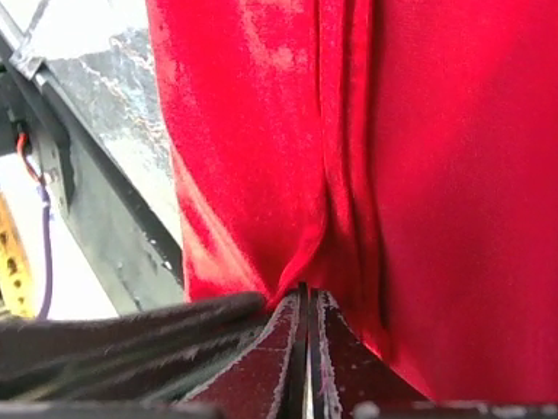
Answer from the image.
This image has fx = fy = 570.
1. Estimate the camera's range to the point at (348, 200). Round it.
Approximately 0.13 m.
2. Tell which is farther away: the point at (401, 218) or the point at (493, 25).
The point at (401, 218).
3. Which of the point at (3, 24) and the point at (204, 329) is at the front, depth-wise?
The point at (204, 329).
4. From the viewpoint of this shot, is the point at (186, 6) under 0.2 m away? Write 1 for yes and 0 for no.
1
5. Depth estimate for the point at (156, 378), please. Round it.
Approximately 0.12 m.
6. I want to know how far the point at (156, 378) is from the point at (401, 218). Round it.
Approximately 0.06 m.
